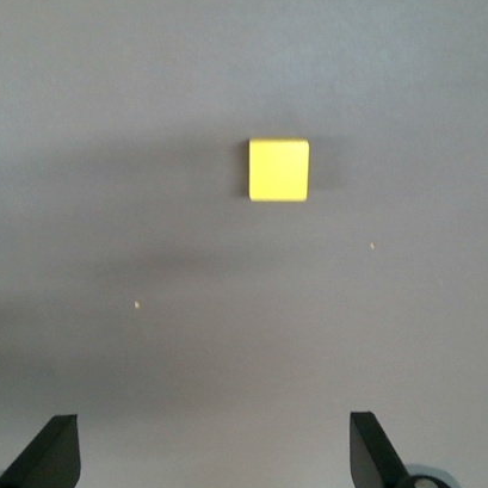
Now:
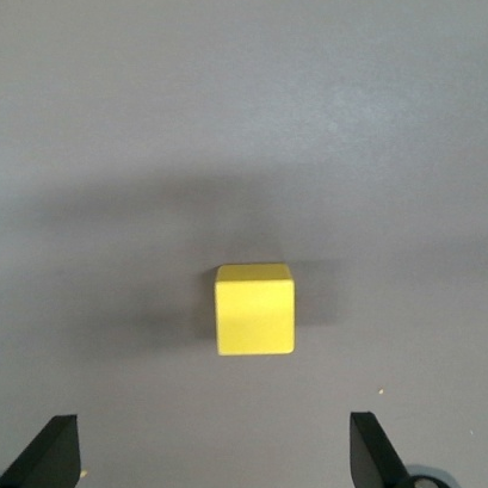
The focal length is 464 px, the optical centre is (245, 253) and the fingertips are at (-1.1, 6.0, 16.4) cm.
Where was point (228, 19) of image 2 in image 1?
out of view
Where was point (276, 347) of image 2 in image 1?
[293, 195]
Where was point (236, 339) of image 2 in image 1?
[263, 186]
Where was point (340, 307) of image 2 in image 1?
[344, 174]
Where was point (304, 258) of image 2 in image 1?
[317, 134]
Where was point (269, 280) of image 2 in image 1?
[289, 141]
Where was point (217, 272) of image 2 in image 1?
[249, 139]
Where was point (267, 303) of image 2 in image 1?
[287, 159]
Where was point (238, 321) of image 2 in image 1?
[265, 171]
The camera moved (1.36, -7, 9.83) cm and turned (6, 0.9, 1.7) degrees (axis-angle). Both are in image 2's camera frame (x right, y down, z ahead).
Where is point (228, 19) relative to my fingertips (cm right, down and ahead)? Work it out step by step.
Match in image 1: out of view, so can't triangulate
Depth ~ 30.3 cm
Right of the camera = (x - centre x) * depth / focal length = (228 - 245) * 30.3 / 464 = -1.1 cm
Down from the camera = (y - centre y) * depth / focal length = (19 - 253) * 30.3 / 464 = -15.3 cm
From the fingertips = (right, down, depth) - fingertips = (-1.1, -15.3, 30.3) - (-1.1, 6.0, 16.4) = (0.0, -21.3, 13.9) cm
Between the fingers? no
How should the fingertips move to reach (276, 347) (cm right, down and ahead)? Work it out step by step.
Match in image 1: (293, 195)
Lens distortion: small
Corrected for the turn = (293, 195) rotated by (-6, -0.9, -1.7) degrees = (284, 243)
Disparity in y = 243 - 347 = -104 px
Pixels from centre = 243 - 253 = -10 px
Depth = (focal length * move down - pixels from centre * move ahead) / disparity = (464 * (-7) - (-10) * 9.83) / (-104) = (-3248 - (-98.3)) / (-104) = -3149.7 / (-104) = 30.3 cm
Right of the camera = (x - centre x) * depth / focal length = (276 - 245) * 30.3 / 464 = 2.0 cm
Down from the camera = (y - centre y) * depth / focal length = (347 - 253) * 30.3 / 464 = 6.1 cm
From the fingertips = (right, down, depth) - fingertips = (2.0, 6.1, 30.3) - (-1.1, 6.0, 16.4) = (3.1, 0.1, 13.9) cm
Between the fingers? no
